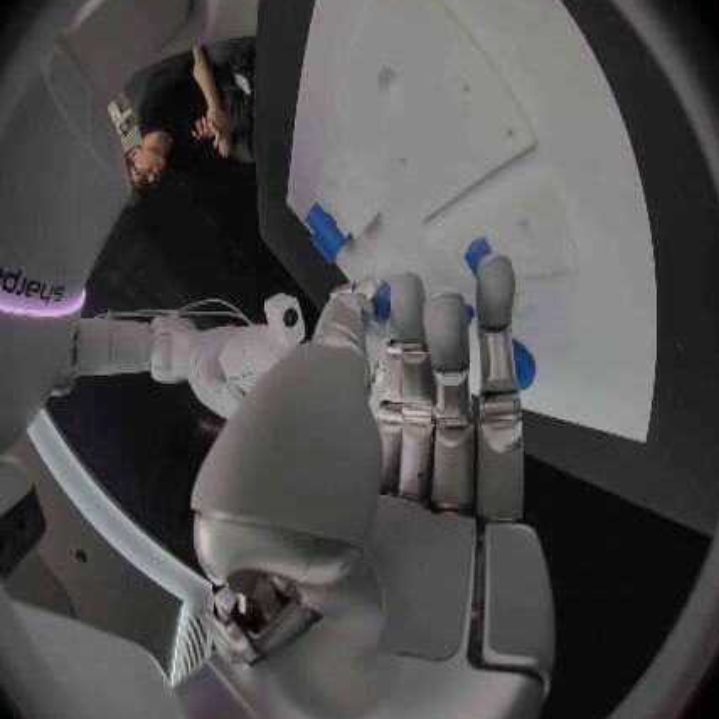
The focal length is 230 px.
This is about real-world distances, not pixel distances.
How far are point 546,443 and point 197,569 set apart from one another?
6.100ft

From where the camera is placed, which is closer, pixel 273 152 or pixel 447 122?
pixel 447 122

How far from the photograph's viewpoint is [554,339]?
147mm

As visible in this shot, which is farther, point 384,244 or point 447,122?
point 384,244

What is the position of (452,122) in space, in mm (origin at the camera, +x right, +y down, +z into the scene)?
(55, -111, 99)

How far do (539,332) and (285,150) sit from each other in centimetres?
33.2

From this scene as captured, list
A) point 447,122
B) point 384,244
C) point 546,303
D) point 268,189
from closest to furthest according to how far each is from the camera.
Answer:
point 447,122 < point 546,303 < point 384,244 < point 268,189

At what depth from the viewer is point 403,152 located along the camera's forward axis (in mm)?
138

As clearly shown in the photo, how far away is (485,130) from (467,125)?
0.011 metres

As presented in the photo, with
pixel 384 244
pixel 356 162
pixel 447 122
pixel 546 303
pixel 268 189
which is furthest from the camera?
pixel 268 189

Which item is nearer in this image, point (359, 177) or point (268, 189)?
point (359, 177)

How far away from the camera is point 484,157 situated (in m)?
0.101

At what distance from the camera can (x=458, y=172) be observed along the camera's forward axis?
0.393 ft

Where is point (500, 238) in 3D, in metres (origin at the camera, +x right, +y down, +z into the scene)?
(0.097, -0.066, 0.130)

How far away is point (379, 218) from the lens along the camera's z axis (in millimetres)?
216

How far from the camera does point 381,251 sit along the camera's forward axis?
255 mm

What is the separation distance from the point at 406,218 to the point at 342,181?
76 mm

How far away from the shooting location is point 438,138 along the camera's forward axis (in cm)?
11.3

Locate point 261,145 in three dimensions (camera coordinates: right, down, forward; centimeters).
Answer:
(-14.4, -25.6, 26.3)

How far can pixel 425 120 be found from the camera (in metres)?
0.109

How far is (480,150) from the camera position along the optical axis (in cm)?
9.9

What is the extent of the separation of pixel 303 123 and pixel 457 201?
0.166 m

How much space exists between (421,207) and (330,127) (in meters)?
0.103
